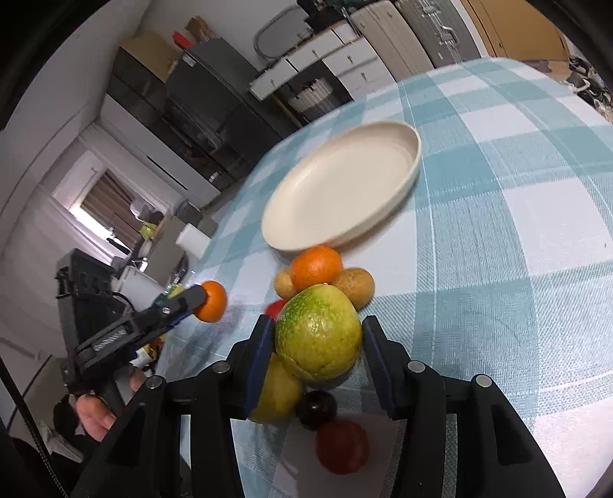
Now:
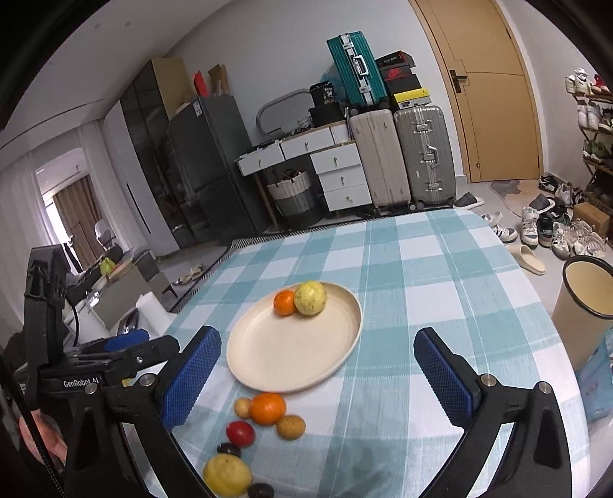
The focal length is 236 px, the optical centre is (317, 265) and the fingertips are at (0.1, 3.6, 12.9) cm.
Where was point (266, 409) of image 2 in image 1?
[312, 267]
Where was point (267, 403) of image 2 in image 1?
[312, 259]
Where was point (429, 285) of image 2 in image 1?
[485, 109]
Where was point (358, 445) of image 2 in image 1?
[459, 298]
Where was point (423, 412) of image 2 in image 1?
[538, 235]
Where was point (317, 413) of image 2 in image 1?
[388, 263]
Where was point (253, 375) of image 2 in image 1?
[294, 237]
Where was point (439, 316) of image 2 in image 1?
[509, 131]
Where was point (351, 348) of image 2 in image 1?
[413, 169]
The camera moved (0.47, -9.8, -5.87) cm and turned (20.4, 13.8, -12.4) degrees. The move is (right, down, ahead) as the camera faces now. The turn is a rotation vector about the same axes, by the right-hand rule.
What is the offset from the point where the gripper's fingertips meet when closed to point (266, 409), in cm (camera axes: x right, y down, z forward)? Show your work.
In image 1: (312, 267)
Lens distortion: too large to triangulate
Depth ~ 21.4 cm
Right of the camera ~ -5.5 cm
Down from the camera ~ 15.4 cm
From the fingertips = (right, down, depth) - fingertips = (-5.5, 15.4, 21.4) - (0.1, 3.6, 12.9) = (-5.6, 11.8, 8.5) cm
Between the fingers? no
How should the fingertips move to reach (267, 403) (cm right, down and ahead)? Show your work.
In image 1: (312, 259)
Lens distortion: too large to triangulate
Depth ~ 21.9 cm
Right of the camera ~ -5.4 cm
Down from the camera ~ 15.0 cm
From the fingertips = (right, down, depth) - fingertips = (-5.4, 15.0, 21.9) - (0.1, 3.6, 12.9) = (-5.5, 11.4, 9.0) cm
Between the fingers? no
